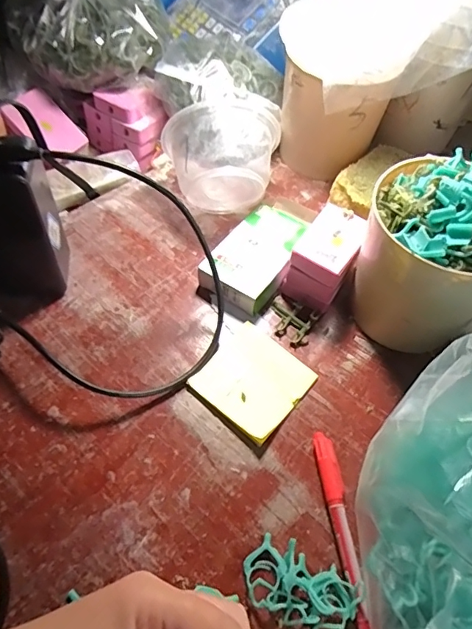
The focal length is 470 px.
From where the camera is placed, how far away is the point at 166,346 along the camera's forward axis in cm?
38.7

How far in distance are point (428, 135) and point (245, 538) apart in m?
0.443

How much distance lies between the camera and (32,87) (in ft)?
1.651

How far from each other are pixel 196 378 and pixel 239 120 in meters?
0.235

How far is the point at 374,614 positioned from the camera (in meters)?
0.261

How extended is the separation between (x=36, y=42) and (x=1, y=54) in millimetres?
58

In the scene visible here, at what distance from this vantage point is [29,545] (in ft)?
0.983

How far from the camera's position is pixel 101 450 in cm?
33.5

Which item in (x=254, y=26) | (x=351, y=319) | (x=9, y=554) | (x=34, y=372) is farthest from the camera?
(x=254, y=26)

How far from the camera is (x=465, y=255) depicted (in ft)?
0.977

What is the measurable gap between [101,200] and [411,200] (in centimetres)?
30.2

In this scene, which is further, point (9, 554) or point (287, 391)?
point (287, 391)

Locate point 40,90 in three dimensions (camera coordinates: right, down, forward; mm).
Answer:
(-210, -242, 494)

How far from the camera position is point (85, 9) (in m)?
0.448

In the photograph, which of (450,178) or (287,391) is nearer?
(450,178)

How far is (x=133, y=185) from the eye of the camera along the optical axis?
0.486 meters

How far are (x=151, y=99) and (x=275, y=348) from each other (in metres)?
0.303

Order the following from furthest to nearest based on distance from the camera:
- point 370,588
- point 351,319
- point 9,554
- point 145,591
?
point 351,319
point 9,554
point 370,588
point 145,591

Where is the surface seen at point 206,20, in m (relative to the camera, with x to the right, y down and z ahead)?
(-0.036, -0.357, 0.557)

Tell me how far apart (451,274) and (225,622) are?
234 mm

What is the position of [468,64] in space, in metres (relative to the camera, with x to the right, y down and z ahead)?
(0.200, -0.216, 0.397)

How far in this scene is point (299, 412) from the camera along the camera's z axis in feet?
1.186

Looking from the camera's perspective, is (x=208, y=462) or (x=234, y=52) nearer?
(x=208, y=462)
